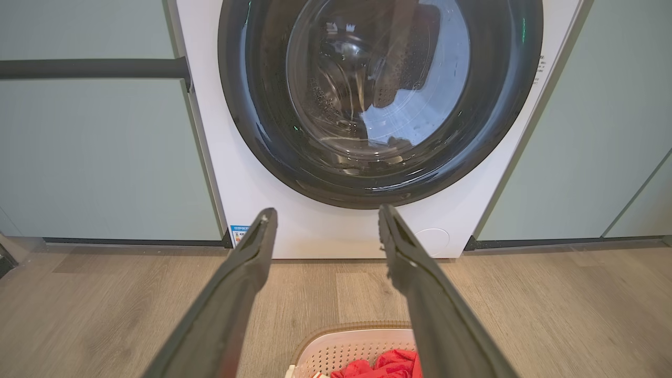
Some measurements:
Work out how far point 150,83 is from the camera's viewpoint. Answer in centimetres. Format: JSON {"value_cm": 41}
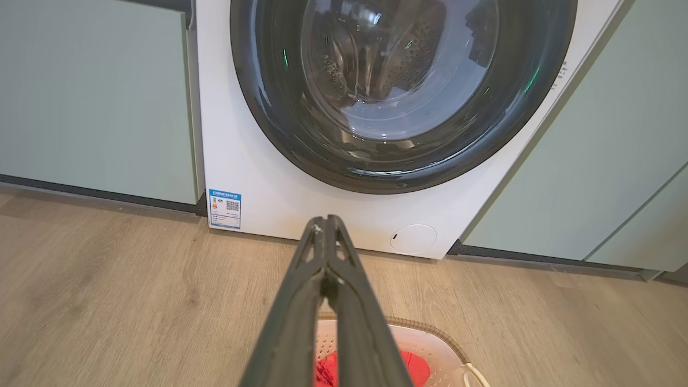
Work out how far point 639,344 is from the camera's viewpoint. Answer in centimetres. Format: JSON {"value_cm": 76}
